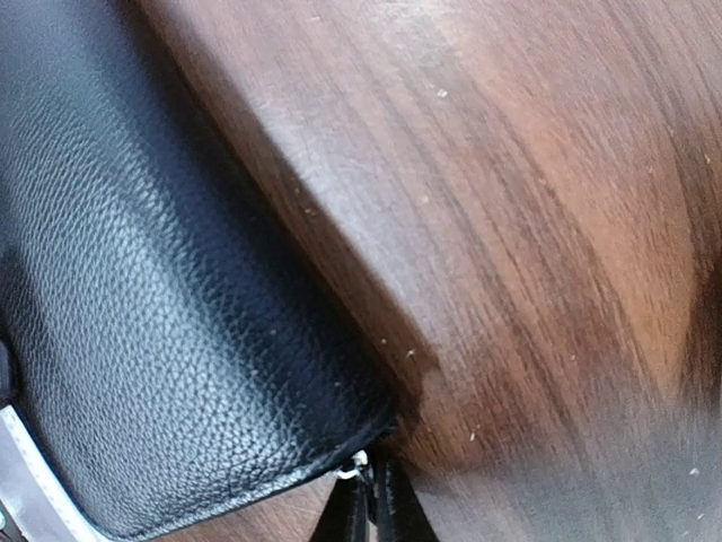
What is the distance between the camera and the spot at column 333, row 57? Use cm. Round it. approx. 8 centimeters
Need depth of the spot at column 326, row 166 from the camera. Use cm. Round it. approx. 8 centimeters
How far away from the viewer does the spot at column 164, row 429 sit? Use cm. Round it. approx. 7 centimeters
Please report the distance between the lens and the spot at column 112, row 253. Use cm. Round it. approx. 7 centimeters
Q: distance between the spot at column 112, row 253 and the spot at column 148, row 93? Use cm. Round it. approx. 4 centimeters
How far away from the viewer does the spot at column 633, row 233 sit? Use cm. Round it. approx. 7 centimeters
In the actual world, the spot at column 333, row 57 is how far from the spot at column 460, row 258? Use cm. Round it. approx. 5 centimeters
